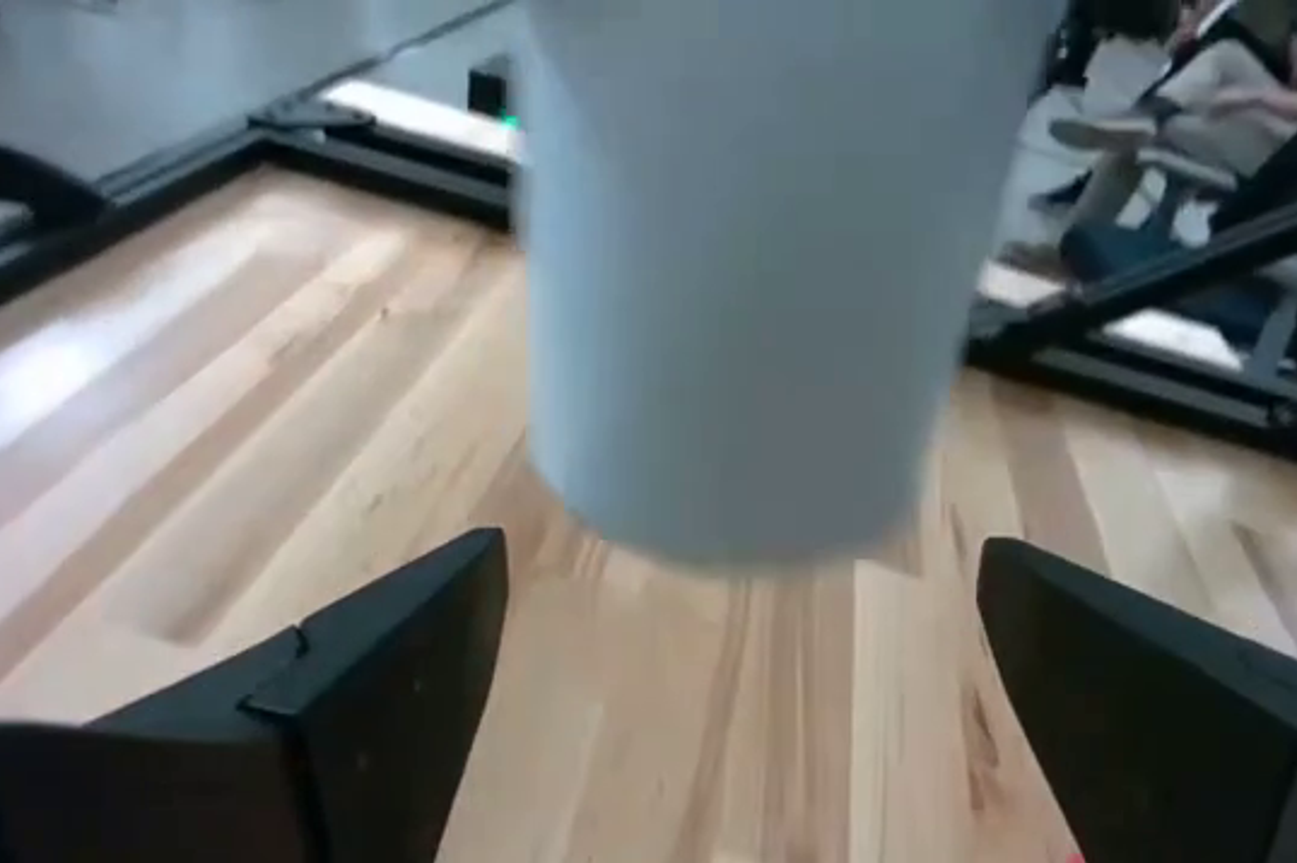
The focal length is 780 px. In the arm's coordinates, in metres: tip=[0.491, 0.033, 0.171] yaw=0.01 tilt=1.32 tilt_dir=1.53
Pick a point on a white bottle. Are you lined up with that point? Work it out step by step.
White bottle: at (772, 136)
Going straight down, the gripper lands: below the picture
Offset right in the picture ≈ -0.018 m
Offset up in the picture ≈ -0.027 m (measured parallel to the ground, though from here the point appears above the landing spot)
Picture right, in the arm's axes = (cos(yaw), sin(yaw)) = (cos(0.01), sin(0.01)) = (1.000, 0.010)
Picture up, in the arm's axes = (-sin(yaw), cos(yaw)) = (-0.010, 1.000)
Move = offset right × picture right + offset up × picture up = -0.018 × (1.000, 0.010) + (-0.027) × (-0.010, 1.000) = (-0.018, -0.027) m
New position = tip + move = (0.491, 0.033) + (-0.018, -0.027) = (0.473, 0.006) m
Length of the move = √((-0.018)² + (-0.027)²) = 0.032 m
Lined up (within 0.02 m)? 0.032 ≥ 0.02, so no
